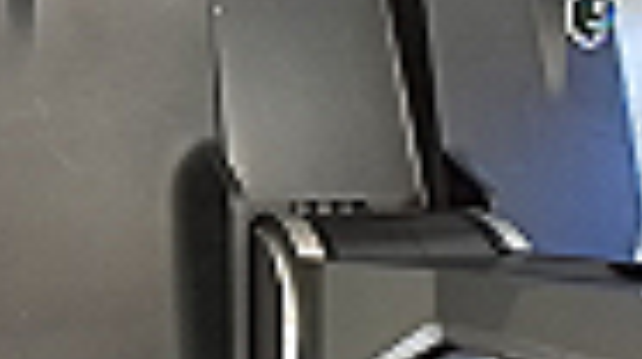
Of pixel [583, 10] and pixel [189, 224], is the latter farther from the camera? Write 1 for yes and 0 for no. 0
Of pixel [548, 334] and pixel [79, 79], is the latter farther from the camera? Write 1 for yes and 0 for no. 1
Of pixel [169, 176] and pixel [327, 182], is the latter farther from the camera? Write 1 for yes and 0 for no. 1
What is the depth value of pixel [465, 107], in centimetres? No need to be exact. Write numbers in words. fifty-five centimetres
